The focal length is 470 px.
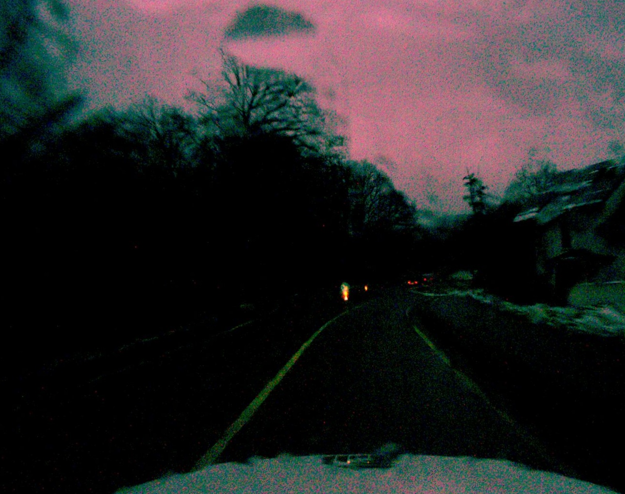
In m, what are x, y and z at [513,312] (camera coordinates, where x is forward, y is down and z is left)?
(15.77, 2.28, -7.36)

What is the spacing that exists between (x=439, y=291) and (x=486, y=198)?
15984 millimetres

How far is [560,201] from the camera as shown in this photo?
36.1 meters

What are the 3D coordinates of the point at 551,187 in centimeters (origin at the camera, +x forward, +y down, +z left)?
(3920, -510, -2153)

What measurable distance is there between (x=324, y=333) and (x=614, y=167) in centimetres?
3364

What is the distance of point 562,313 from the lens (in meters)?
14.6

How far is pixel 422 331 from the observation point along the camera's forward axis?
42.8 feet

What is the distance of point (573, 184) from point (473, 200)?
66.7 ft

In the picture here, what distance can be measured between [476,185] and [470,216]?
386 centimetres

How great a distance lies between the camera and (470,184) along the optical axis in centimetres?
5701

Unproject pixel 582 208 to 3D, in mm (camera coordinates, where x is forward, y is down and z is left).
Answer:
(33027, -2790, -20581)

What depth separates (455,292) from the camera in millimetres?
43773

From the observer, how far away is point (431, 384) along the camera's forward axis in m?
6.44

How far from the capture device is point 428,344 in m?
10.8

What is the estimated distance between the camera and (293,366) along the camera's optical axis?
8493mm

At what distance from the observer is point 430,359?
8213 mm

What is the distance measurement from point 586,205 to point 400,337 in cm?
2848
